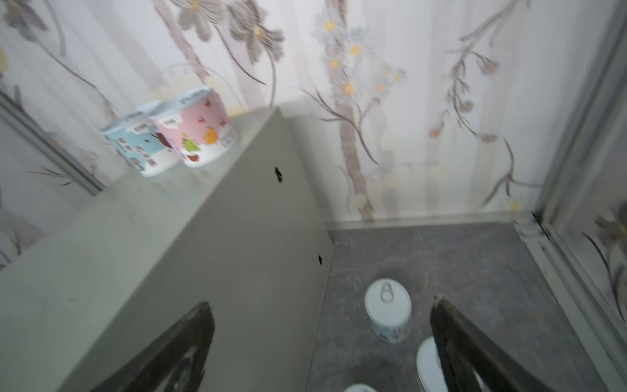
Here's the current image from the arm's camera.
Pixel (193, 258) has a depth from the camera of 19 cm.
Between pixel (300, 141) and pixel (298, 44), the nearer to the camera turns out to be pixel (298, 44).
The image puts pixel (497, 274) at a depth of 41 cm.
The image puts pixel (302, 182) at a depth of 41 cm.
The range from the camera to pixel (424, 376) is 29 cm.
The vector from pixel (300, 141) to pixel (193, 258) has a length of 36 cm.
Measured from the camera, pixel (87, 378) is 13 cm away.
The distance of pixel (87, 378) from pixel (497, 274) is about 54 cm.
